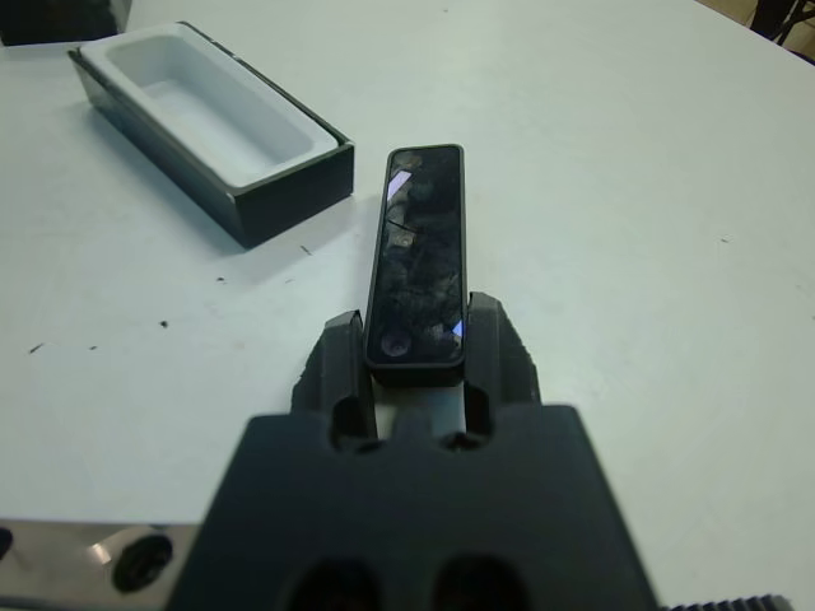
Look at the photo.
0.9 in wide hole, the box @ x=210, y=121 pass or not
no

